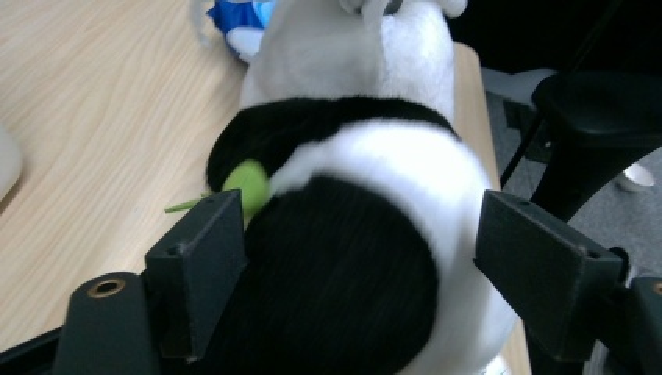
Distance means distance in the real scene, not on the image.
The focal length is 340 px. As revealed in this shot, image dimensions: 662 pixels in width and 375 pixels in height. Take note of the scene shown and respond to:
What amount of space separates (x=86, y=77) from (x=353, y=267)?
32.9 cm

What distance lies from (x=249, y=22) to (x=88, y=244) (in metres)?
0.228

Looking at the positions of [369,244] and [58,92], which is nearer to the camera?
[369,244]

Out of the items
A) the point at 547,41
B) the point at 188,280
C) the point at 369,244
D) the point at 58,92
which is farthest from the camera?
the point at 547,41

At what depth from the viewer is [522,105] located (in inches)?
60.53

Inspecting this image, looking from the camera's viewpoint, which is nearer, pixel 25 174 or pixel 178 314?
pixel 178 314

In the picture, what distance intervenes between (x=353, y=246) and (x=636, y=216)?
5.166 ft

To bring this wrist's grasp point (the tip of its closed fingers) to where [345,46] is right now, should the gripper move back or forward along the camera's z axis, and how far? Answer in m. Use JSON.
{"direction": "forward", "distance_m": 0.032}

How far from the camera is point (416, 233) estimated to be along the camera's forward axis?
0.391 ft

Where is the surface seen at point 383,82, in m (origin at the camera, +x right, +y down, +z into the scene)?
(0.022, -0.045, 0.144)

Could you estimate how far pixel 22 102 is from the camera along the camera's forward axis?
0.282 m

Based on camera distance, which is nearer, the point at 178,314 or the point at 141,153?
the point at 178,314

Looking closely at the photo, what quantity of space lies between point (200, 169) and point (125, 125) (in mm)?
80

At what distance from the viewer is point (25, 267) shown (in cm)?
20.7

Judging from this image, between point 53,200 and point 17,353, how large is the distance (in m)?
0.225

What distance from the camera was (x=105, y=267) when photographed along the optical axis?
0.698ft

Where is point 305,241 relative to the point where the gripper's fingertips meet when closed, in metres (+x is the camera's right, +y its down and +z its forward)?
(-0.019, 0.011, 0.004)

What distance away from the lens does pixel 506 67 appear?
1326mm

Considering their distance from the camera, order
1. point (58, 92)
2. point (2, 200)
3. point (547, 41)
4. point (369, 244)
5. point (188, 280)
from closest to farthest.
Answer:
point (188, 280) → point (369, 244) → point (2, 200) → point (58, 92) → point (547, 41)

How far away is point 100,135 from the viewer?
27.2cm

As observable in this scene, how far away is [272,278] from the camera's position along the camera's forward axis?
114 mm

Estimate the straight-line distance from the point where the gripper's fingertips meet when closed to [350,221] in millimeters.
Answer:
7

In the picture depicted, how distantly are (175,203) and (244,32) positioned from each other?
0.527ft

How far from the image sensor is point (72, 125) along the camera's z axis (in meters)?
0.274

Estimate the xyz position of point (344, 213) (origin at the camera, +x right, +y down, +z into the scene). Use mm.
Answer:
(5, 9, 120)

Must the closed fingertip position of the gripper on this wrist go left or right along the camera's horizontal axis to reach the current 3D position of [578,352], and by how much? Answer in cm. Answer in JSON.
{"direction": "right", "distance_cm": 3.7}

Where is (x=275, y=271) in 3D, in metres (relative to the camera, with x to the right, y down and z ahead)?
(-0.019, 0.028, 0.115)
